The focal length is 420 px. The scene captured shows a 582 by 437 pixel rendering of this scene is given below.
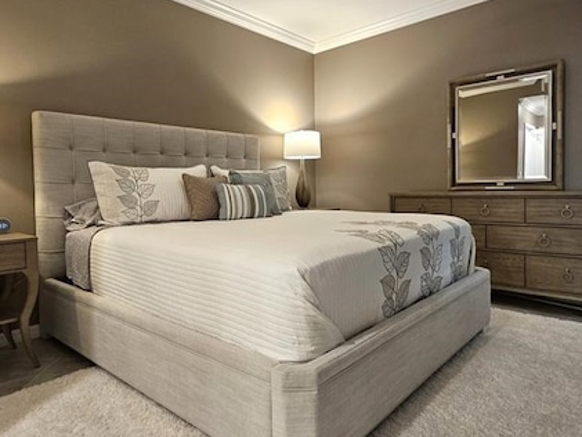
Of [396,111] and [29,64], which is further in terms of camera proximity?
[396,111]

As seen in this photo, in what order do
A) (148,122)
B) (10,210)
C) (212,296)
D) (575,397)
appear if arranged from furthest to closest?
1. (148,122)
2. (10,210)
3. (575,397)
4. (212,296)

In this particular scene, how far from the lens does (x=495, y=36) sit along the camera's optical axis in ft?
12.0

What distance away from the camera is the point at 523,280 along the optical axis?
3112mm

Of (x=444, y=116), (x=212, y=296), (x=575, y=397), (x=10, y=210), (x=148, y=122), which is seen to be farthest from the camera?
(x=444, y=116)

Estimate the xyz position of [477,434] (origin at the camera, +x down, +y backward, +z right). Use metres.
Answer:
(0.82, -1.60, 0.70)

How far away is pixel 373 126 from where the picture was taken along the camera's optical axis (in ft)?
14.6

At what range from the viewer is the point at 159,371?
1.71 metres

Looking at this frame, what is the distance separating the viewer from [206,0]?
363 cm

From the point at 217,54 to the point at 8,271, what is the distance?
2.59 metres

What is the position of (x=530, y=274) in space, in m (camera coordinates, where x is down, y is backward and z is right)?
(0.40, -3.08, 1.71)

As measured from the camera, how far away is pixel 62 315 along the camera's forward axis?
92.9 inches

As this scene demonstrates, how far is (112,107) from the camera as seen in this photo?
3083 millimetres

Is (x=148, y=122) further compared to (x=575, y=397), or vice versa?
(x=148, y=122)

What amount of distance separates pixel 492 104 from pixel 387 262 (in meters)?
2.63

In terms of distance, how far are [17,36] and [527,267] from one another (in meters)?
3.73

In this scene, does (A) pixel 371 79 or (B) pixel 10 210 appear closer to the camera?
(B) pixel 10 210

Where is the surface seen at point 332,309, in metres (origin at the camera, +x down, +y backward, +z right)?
(0.31, -1.42, 0.14)

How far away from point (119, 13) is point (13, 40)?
32.2 inches

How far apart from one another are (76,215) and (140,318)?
1.18 m

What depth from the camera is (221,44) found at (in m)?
3.87

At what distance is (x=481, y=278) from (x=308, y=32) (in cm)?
318

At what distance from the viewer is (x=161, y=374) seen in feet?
5.59
